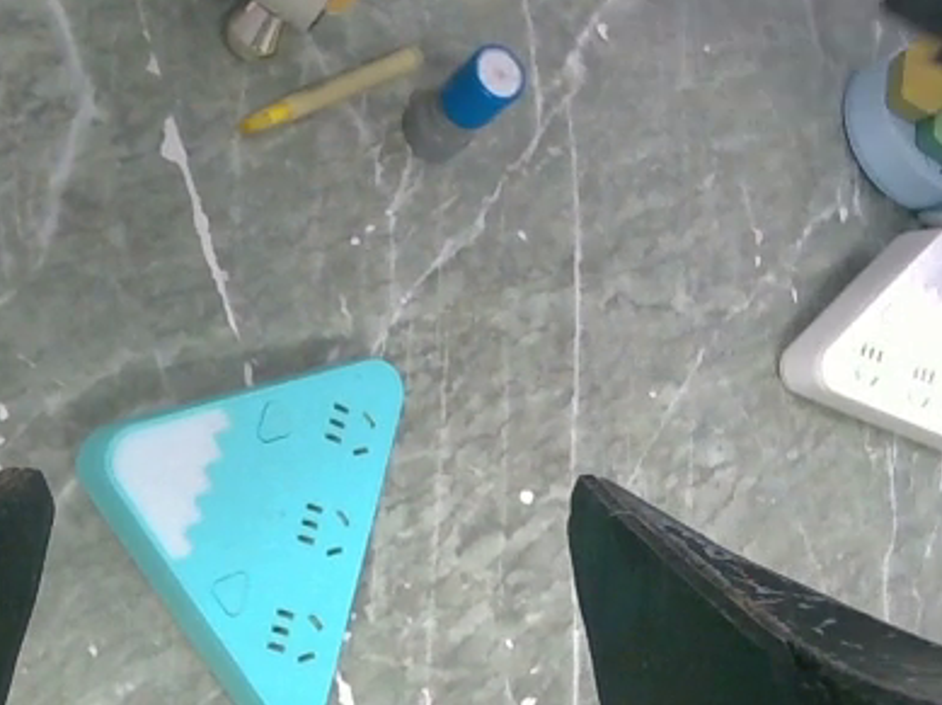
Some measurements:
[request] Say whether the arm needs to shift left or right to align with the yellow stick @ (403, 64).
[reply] Right
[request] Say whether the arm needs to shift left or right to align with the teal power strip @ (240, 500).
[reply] Left
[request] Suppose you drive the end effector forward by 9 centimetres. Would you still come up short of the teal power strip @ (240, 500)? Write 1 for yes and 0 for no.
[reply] 1
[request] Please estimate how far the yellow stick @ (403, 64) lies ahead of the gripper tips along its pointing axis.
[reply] 0.331 metres
